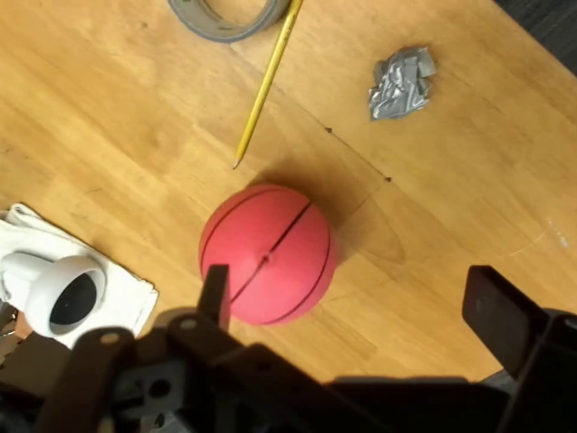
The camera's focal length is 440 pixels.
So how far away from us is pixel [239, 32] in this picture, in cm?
31.9 cm
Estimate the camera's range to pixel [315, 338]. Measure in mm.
502 mm
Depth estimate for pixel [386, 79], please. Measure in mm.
336 mm
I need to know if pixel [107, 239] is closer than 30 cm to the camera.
no
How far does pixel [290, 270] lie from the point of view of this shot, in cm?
31.9 cm
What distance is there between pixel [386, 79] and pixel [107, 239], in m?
0.353 m
